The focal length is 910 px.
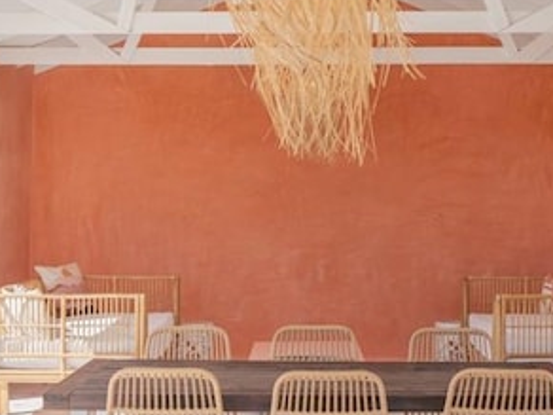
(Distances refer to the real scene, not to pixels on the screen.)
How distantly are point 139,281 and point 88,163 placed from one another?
4.17ft

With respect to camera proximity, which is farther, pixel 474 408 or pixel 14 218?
pixel 14 218

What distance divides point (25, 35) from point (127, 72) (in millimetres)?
1926

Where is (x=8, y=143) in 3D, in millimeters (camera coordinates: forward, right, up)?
(8576, -2421, 577)

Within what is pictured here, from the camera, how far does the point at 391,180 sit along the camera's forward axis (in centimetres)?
911

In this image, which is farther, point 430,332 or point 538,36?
point 538,36

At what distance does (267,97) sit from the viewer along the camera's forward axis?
8.22ft

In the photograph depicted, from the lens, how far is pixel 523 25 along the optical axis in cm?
624

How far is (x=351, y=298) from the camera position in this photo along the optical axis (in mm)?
9099

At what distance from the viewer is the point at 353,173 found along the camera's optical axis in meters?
9.14

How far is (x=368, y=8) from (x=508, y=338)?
4656mm

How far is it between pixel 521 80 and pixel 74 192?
4577 millimetres

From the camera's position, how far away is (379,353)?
29.7 feet

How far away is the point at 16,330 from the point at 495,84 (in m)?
5.09

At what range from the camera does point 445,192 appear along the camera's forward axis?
9075 mm

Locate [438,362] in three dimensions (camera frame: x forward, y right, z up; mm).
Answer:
(4395, 791, -759)

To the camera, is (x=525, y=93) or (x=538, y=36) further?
(x=525, y=93)

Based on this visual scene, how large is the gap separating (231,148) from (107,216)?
1.41 m

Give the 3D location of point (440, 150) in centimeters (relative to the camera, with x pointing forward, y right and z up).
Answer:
(909, 164, 57)

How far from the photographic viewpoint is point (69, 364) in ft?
22.5

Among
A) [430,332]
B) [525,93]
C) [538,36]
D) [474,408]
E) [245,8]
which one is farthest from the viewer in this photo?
[525,93]

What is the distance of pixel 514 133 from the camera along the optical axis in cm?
903

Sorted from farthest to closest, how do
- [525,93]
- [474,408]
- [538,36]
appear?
[525,93] → [538,36] → [474,408]
